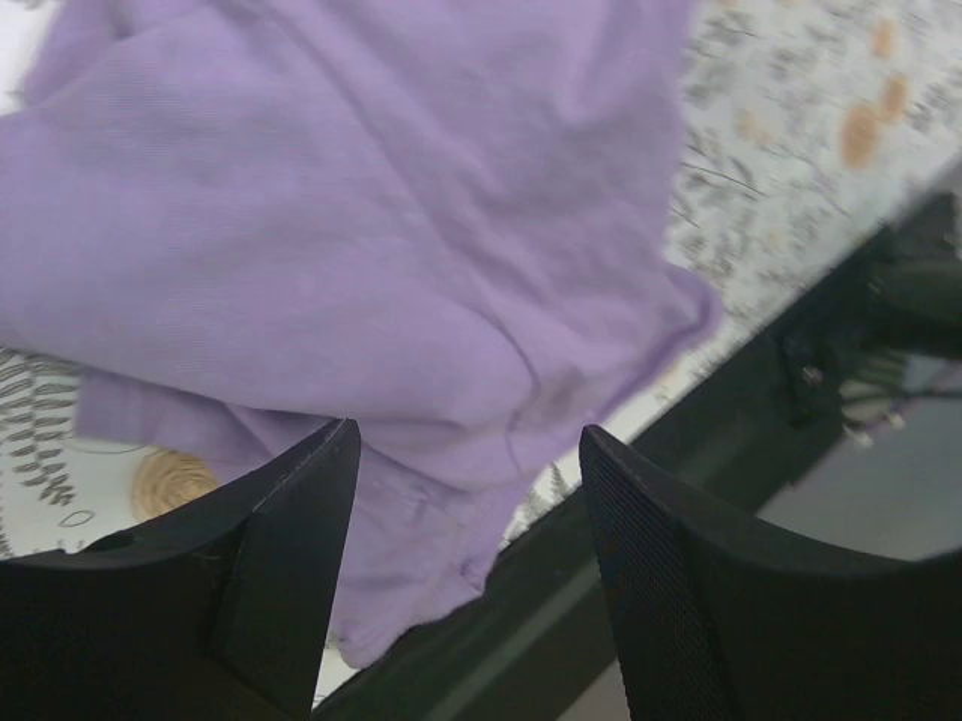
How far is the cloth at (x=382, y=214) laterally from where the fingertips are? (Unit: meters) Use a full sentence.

Seen from the wrist camera, the cloth at (x=382, y=214) is offset from the fingertips by 0.023 m left.

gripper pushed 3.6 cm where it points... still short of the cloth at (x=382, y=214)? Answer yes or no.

yes

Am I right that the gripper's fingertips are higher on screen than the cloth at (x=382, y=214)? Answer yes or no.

No.

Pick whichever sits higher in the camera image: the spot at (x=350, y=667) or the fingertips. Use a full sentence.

In the camera image, the fingertips appear higher than the spot at (x=350, y=667).

